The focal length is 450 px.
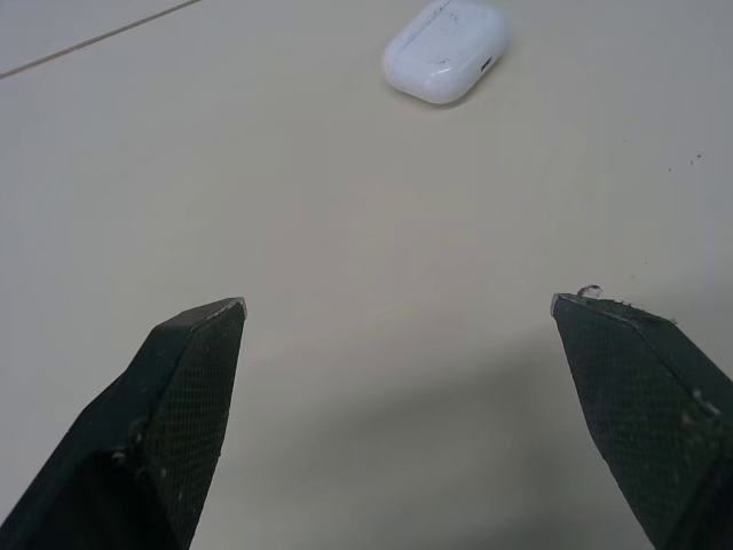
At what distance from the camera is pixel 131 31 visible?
0.920 feet

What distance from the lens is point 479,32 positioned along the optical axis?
0.176 metres

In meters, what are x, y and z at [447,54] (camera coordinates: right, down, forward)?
(0.031, -0.089, 0.176)

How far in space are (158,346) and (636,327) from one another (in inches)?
3.01

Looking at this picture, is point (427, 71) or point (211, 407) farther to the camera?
point (427, 71)

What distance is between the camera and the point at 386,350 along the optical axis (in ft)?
0.441

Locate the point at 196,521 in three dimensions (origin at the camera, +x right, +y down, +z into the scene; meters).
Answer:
(-0.027, 0.039, 0.071)

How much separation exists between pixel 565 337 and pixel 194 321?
0.074 metres

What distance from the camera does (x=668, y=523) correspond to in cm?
6.4

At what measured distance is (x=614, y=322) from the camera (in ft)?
0.250

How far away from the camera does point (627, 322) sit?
7.3cm

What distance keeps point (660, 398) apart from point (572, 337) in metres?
0.027

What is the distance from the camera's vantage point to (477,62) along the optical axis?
0.177 meters

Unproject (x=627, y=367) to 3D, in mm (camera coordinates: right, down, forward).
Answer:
(43, 15, 73)

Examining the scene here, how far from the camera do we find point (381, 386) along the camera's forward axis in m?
0.126

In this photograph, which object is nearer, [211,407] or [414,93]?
[211,407]

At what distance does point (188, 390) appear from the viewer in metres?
0.068

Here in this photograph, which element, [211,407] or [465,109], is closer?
[211,407]

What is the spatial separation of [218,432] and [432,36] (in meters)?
0.170

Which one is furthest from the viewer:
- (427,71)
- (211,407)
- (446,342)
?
(427,71)

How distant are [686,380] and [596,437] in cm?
2.4

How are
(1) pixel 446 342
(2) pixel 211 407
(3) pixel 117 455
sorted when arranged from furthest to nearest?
1. (1) pixel 446 342
2. (2) pixel 211 407
3. (3) pixel 117 455
